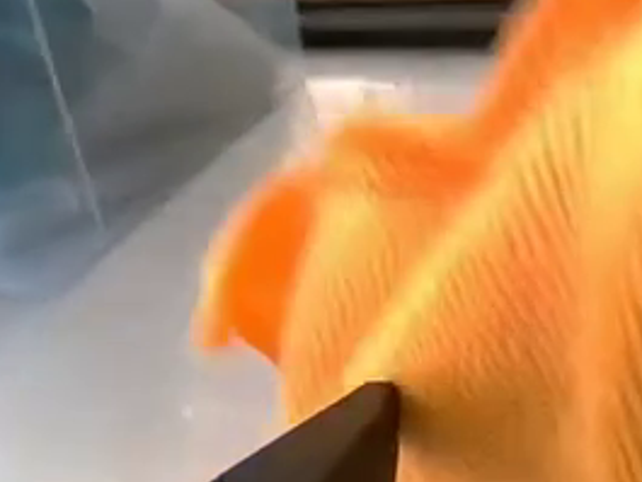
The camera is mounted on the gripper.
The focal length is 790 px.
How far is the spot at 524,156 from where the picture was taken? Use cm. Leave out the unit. 9.2
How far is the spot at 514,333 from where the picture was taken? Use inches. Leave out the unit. 3.6
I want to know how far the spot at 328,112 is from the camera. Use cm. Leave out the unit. 40.1
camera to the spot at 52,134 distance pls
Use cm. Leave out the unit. 29.8
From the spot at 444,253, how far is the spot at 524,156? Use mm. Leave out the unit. 18
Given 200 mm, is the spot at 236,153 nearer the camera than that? no
